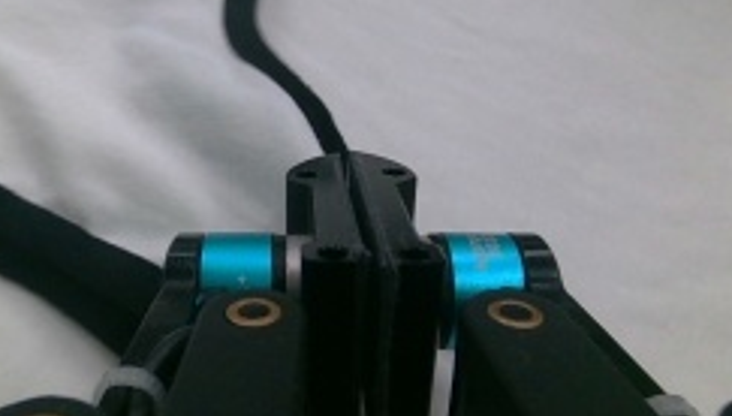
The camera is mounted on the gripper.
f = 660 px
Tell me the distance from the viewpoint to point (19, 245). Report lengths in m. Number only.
0.119
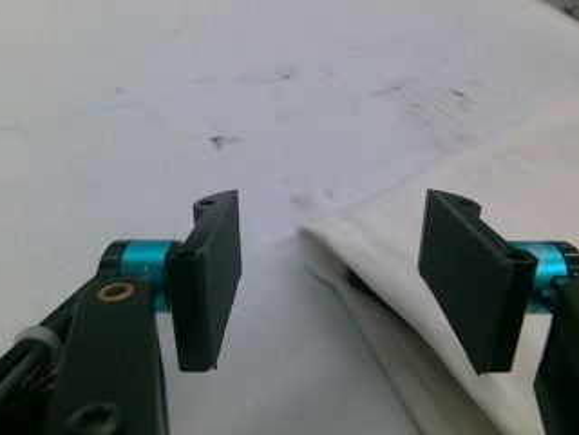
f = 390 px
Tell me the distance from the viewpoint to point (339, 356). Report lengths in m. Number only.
0.134
